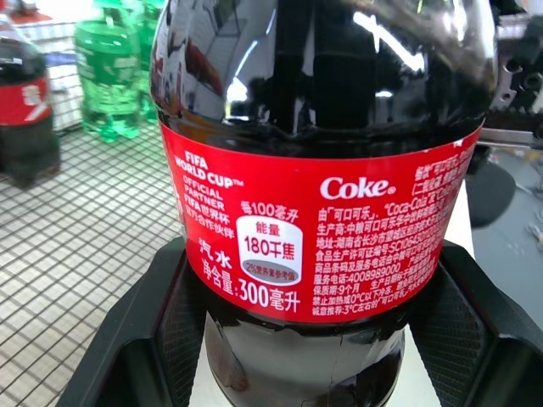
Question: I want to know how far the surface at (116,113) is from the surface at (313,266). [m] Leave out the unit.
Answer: 0.360

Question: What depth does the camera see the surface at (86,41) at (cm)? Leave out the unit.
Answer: 30.2

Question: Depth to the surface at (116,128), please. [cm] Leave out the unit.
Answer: 36.2

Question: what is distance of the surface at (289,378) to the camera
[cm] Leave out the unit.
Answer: 7.0

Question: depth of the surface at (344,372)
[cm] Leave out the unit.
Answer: 7.0

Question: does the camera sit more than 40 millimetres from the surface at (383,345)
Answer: yes

